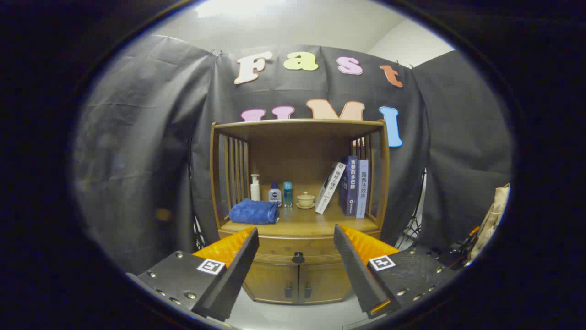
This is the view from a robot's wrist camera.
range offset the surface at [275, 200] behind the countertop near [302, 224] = 7.9 inches
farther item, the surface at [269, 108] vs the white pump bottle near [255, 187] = The surface at [269, 108]
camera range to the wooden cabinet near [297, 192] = 30.3 inches
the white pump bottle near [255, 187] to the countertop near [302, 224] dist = 12.2 inches
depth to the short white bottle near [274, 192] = 27.3 inches
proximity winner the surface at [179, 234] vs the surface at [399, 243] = The surface at [179, 234]
